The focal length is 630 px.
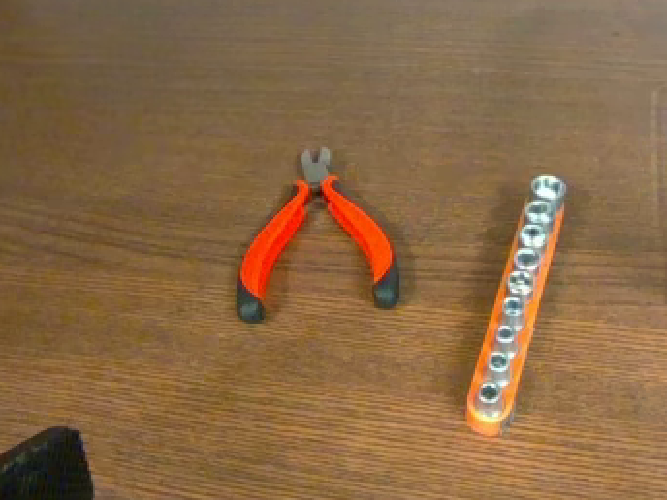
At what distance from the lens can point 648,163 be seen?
308 mm

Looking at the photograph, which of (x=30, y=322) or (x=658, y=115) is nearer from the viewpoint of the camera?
(x=30, y=322)

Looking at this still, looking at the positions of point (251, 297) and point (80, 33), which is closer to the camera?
point (251, 297)

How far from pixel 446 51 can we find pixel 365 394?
247mm

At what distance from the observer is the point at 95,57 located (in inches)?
17.95

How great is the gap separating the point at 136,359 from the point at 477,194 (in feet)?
0.58

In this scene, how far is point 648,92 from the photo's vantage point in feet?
1.13

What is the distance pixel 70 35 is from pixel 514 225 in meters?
0.37

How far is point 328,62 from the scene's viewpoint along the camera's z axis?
16.17 inches

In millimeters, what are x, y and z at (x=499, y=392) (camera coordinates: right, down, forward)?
(61, 52, 227)

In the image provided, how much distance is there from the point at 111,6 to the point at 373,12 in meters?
0.21

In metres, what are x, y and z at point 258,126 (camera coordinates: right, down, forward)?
(-0.043, -0.072, 0.374)

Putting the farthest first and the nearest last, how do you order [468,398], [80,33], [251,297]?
[80,33] > [251,297] > [468,398]

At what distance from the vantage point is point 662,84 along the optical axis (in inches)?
13.74

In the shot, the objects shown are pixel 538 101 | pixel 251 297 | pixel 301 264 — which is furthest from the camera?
pixel 538 101

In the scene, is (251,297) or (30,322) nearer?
(251,297)

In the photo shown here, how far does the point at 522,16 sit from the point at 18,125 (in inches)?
13.25

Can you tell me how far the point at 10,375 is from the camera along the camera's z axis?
0.928 feet

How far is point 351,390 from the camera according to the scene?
0.824ft

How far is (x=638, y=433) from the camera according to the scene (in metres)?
0.22

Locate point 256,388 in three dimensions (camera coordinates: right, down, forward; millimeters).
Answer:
(-30, 56, 259)

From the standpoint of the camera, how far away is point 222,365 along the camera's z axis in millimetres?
269

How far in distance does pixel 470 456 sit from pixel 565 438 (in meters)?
0.04
